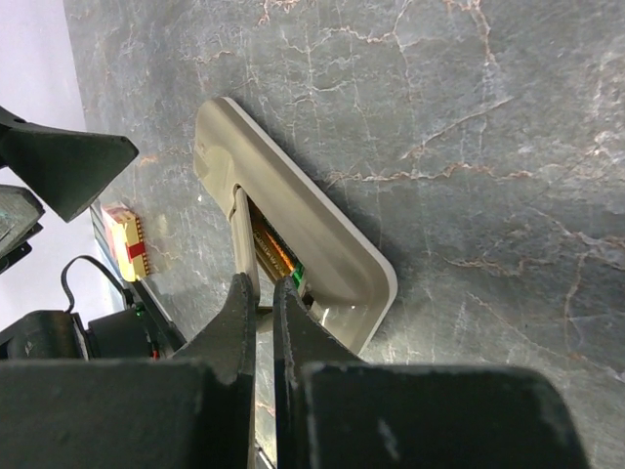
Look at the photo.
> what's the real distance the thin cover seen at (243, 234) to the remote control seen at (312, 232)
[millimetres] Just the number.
32
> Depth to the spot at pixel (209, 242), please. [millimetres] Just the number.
274
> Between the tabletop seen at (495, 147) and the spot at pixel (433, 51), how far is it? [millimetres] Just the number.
31
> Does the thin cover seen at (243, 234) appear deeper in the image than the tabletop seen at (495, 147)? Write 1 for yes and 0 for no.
1
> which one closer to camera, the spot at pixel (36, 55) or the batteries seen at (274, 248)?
batteries seen at (274, 248)
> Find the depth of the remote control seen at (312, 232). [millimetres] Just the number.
150
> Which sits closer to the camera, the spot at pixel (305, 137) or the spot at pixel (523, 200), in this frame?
spot at pixel (523, 200)
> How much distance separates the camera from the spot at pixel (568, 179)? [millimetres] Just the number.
97
